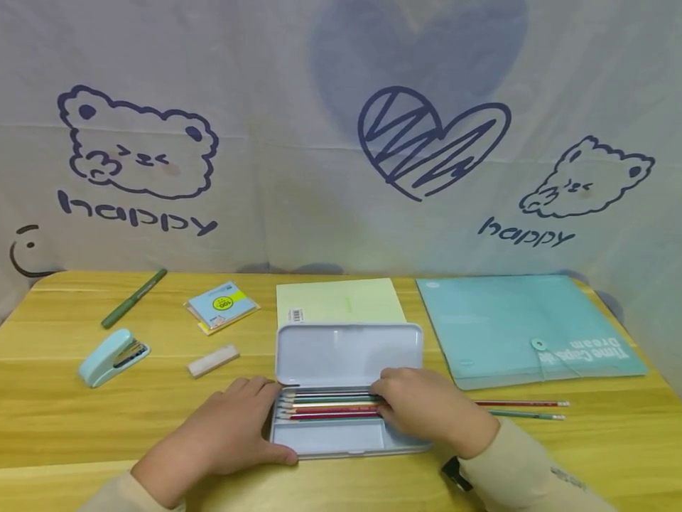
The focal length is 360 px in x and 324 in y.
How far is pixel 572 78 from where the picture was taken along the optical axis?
1.289 feet

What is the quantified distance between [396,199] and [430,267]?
0.200 meters

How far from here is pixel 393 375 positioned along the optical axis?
16.72 inches

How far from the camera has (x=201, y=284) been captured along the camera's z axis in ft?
2.048

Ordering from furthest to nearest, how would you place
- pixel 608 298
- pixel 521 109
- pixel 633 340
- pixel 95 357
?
pixel 608 298, pixel 633 340, pixel 95 357, pixel 521 109

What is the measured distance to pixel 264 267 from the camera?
0.651m

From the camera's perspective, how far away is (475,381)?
0.514 metres

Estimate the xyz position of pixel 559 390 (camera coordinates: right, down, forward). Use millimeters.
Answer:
(325, 222, 516)

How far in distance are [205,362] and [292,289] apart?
0.192 meters

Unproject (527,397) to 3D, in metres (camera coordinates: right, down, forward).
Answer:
(0.274, 0.229, 0.509)

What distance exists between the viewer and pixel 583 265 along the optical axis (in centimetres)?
67.3

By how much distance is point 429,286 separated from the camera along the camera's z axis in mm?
662

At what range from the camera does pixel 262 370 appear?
1.634 ft

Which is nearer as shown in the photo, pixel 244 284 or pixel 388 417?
pixel 388 417

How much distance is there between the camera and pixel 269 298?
609 millimetres

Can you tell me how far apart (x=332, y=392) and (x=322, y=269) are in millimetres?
250

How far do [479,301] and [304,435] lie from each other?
1.267 feet

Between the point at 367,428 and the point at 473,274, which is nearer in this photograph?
the point at 367,428

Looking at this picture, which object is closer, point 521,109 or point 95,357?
point 521,109

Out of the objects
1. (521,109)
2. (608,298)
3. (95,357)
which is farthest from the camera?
(608,298)

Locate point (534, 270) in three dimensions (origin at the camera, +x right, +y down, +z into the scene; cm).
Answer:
(39.2, 3.3, 70.3)

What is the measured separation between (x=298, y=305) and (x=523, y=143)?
424 millimetres

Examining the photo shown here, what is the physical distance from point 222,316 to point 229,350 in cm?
7.2
